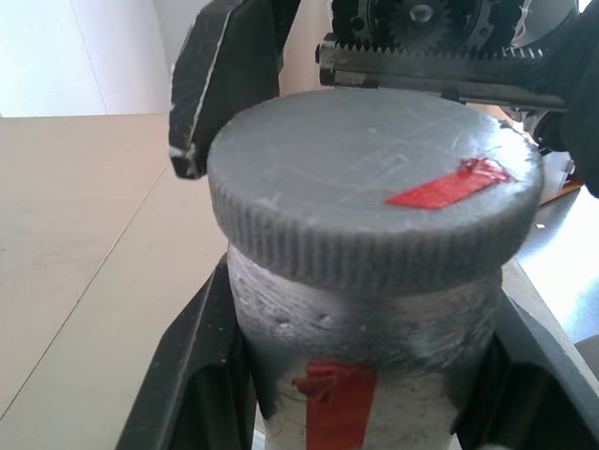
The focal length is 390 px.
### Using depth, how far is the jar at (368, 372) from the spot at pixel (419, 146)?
3.5 centimeters

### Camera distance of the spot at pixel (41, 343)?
28.7 centimeters

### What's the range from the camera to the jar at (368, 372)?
5.7 centimeters

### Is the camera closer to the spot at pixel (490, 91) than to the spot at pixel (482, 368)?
nope

